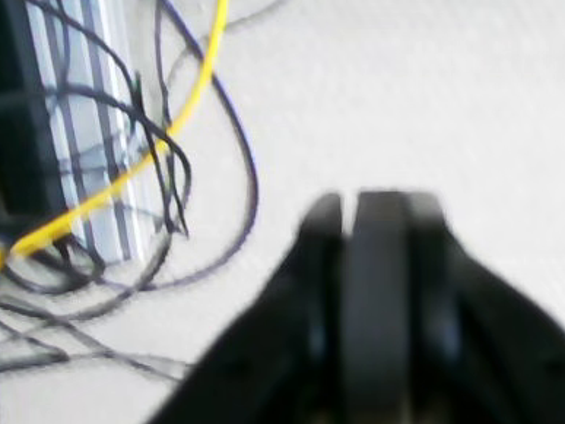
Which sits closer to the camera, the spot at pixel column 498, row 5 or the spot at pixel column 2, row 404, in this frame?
spot at pixel column 498, row 5
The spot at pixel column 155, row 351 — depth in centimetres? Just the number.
56.8
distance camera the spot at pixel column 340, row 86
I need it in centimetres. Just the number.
48.6
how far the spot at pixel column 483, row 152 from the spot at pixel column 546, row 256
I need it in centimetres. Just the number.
8.5
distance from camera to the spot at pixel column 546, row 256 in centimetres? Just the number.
51.1
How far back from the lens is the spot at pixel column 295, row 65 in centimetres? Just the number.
48.5
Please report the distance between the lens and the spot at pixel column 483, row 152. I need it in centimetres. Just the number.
49.1
